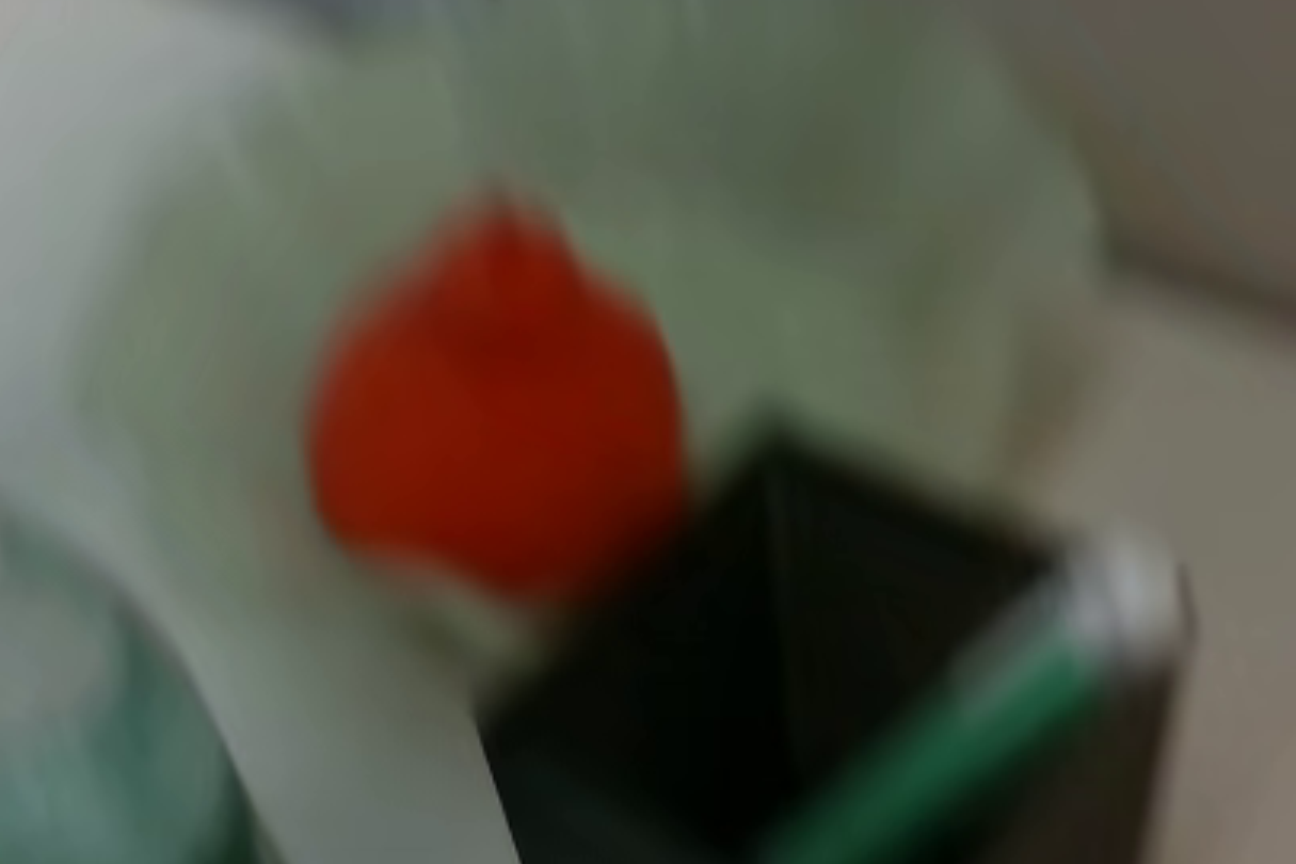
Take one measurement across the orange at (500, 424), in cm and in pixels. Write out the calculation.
True span ~ 7.5 cm
Opposite edges: (366, 559), (629, 296)
Span in the image = sqrt((629 - 366)**2 + (559 - 296)**2) = 372 px
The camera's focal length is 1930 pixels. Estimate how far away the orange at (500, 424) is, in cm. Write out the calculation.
Depth = focal length * true span / span in the image = 1930 * 7.5 / 372 = 38.9 cm
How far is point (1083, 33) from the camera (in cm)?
42.6
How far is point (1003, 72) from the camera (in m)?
0.442
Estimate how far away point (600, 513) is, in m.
0.378
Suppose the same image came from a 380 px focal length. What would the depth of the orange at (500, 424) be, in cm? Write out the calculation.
Depth = focal length * true span / span in the image = 380 * 7.5 / 372 = 7.7 cm
